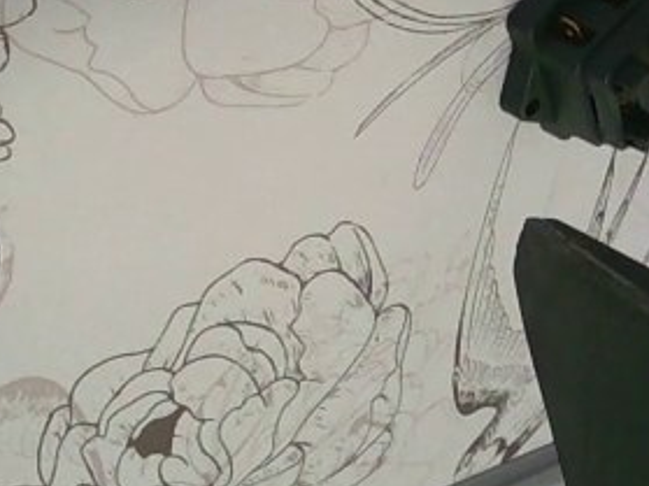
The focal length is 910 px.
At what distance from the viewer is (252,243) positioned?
0.217m

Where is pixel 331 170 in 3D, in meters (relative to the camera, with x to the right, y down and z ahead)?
(0.002, -0.018, 0.220)

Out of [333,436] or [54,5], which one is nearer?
[54,5]

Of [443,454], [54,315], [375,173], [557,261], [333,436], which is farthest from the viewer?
[443,454]

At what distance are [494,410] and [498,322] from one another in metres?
0.050

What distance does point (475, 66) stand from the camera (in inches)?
9.22

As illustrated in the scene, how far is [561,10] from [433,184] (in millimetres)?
57

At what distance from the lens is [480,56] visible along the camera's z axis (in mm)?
233

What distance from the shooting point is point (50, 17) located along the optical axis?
0.151m

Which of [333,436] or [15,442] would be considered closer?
[15,442]

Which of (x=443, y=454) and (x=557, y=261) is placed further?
(x=443, y=454)

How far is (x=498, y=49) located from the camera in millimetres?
237

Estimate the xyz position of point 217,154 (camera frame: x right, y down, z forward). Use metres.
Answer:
(-0.023, -0.019, 0.194)

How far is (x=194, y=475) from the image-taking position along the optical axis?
253mm

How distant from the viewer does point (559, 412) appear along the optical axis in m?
0.135

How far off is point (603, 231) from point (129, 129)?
0.685 ft

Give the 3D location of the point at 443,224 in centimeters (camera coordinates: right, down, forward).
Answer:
(3.4, -0.6, 26.4)

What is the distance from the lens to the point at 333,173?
22.1 centimetres

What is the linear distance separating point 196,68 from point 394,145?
0.226ft

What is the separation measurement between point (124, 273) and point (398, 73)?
0.079 meters

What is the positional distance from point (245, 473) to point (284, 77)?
12.6 centimetres

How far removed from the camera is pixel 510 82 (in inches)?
9.59

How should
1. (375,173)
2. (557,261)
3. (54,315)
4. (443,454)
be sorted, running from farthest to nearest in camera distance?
1. (443,454)
2. (375,173)
3. (54,315)
4. (557,261)
